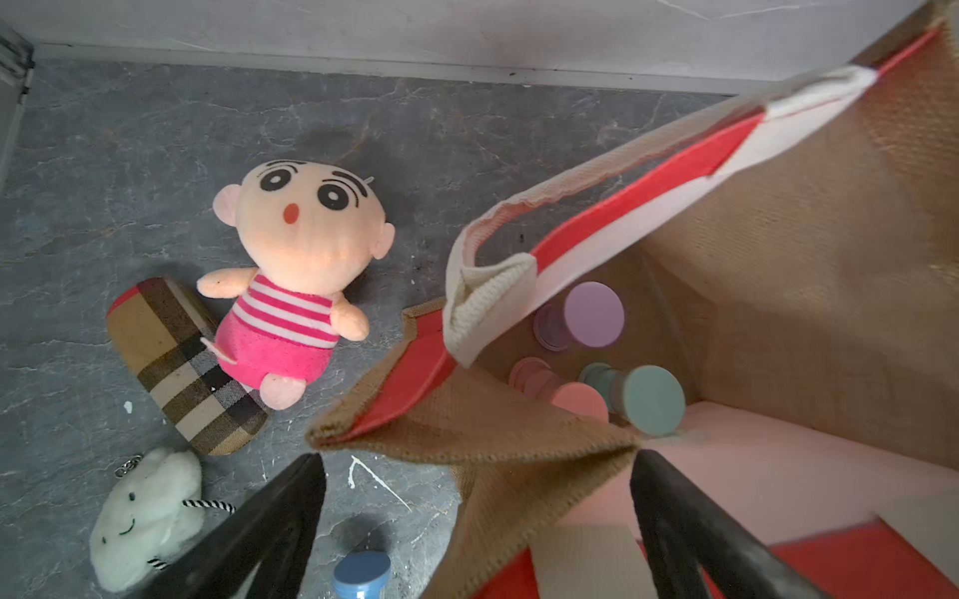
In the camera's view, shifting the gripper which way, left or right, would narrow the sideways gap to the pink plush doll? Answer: left
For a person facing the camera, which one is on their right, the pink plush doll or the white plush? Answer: the white plush
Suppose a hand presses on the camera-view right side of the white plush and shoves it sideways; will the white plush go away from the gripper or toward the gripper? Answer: away from the gripper
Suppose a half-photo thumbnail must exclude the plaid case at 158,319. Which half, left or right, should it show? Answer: right
